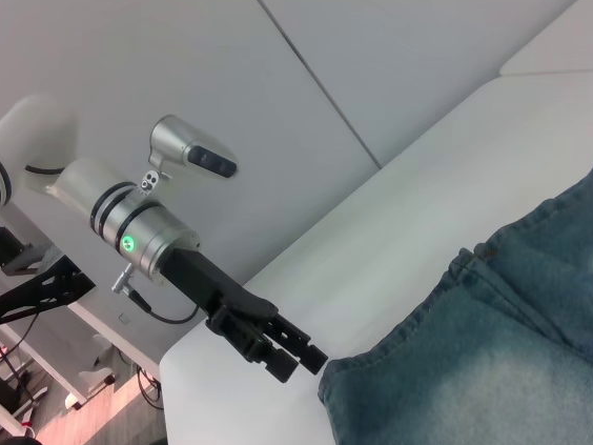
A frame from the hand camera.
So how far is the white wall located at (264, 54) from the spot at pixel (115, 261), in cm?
32.9 cm
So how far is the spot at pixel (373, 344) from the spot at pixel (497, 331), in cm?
12.1 cm
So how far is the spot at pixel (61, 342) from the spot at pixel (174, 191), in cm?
185.5 cm
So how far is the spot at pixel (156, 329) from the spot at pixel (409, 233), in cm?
39.4 cm
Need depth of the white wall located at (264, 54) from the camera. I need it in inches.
32.1 in
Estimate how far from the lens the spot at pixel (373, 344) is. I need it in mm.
543 mm
